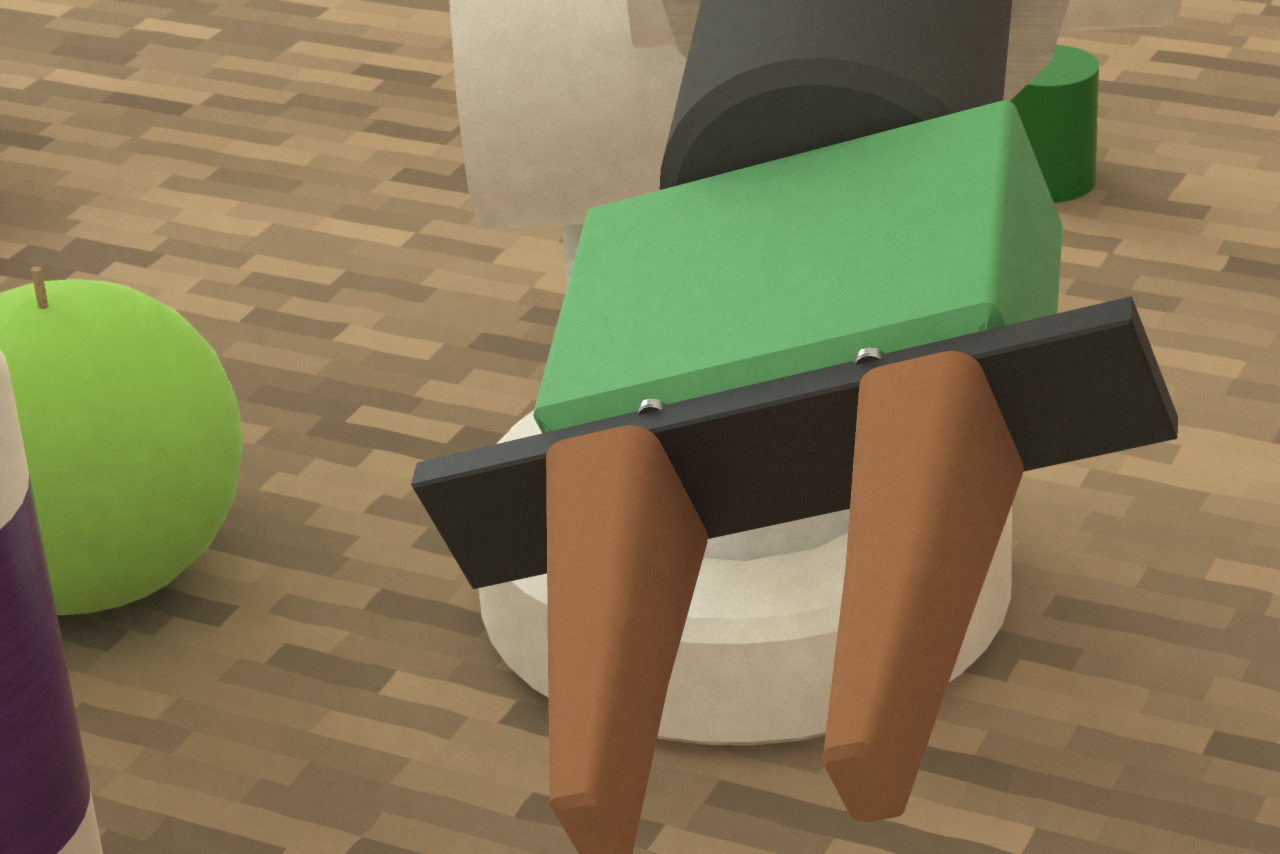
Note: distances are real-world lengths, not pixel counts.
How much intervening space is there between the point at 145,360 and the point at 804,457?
300mm

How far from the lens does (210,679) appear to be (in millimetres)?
694

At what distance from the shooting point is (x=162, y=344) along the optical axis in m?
0.69

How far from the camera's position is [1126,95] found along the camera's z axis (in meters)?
0.94

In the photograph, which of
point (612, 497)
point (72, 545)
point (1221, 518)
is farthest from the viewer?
point (1221, 518)

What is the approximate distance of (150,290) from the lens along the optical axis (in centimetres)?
86.4

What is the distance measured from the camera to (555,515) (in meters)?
0.42

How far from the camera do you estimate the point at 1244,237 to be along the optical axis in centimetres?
85.4

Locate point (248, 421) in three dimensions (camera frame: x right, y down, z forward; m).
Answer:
(-0.107, -0.002, 0.796)

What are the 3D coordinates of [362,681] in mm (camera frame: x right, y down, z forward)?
(-66, 60, 690)

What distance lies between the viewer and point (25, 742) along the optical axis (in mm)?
561

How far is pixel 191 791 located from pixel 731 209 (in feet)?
0.85

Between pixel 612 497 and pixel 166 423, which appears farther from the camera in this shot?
pixel 166 423

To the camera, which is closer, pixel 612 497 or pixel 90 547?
pixel 612 497

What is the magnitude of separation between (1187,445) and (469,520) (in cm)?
36.0

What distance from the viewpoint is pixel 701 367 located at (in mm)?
426

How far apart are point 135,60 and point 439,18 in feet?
0.35

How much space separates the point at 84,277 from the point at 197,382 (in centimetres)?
19.1

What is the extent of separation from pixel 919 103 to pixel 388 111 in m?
0.52

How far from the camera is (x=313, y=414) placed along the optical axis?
2.615 ft

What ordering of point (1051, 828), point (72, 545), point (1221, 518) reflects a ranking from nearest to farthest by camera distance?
point (1051, 828) → point (72, 545) → point (1221, 518)

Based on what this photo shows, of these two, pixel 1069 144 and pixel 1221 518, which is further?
pixel 1069 144

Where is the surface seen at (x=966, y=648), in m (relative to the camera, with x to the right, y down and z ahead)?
(0.075, 0.051, 0.671)
